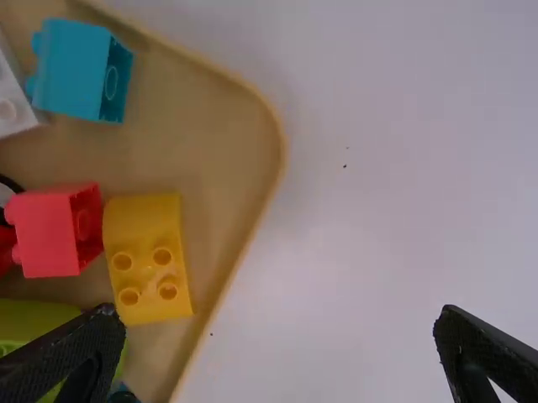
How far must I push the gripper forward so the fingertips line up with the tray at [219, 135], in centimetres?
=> 8.3 cm
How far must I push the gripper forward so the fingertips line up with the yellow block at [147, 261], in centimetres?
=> 4.5 cm
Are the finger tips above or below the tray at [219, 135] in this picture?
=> below
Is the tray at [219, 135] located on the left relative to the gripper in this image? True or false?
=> true
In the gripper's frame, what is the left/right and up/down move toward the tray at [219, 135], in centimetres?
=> left by 2.7 cm and up by 3.4 cm
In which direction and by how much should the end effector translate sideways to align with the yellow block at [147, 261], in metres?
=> left by 0.056 m
